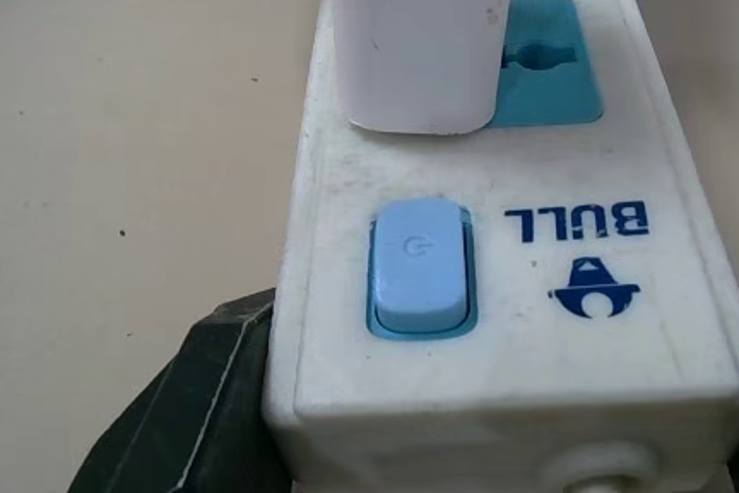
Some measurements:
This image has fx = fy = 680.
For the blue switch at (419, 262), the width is 0.4 in.
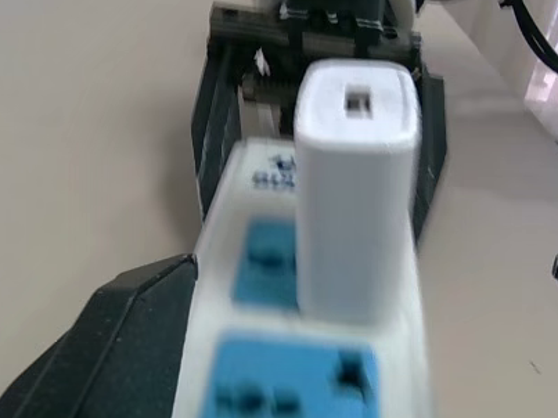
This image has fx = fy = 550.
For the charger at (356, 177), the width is 0.9 in.
